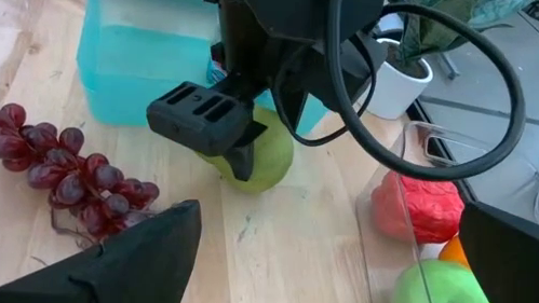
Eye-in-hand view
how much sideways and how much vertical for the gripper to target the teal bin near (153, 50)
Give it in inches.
left 7.1 inches and up 1.1 inches
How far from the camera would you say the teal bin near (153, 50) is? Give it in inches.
16.4 inches
